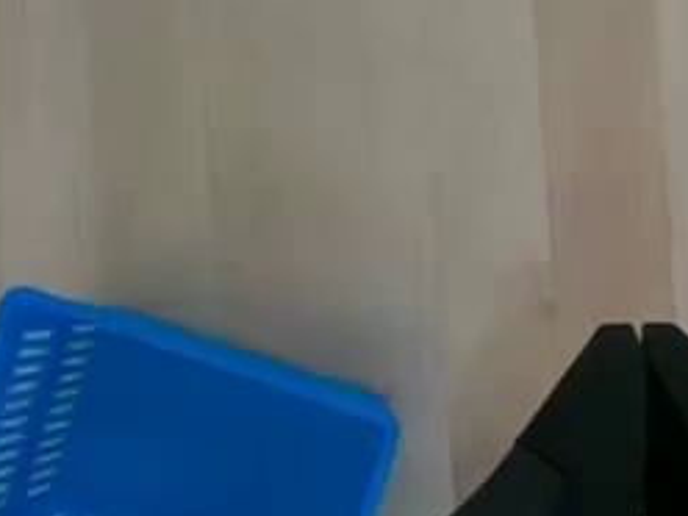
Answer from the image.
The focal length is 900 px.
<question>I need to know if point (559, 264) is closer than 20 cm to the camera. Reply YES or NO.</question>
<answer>NO</answer>
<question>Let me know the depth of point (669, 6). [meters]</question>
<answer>around 0.329 m</answer>
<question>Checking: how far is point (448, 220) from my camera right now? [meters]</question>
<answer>around 0.361 m</answer>
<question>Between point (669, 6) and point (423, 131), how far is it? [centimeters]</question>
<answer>around 11.0 cm</answer>
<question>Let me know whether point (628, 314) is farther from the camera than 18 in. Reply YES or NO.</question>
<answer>NO</answer>
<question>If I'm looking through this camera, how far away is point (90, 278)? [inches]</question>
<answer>around 16.0 in</answer>
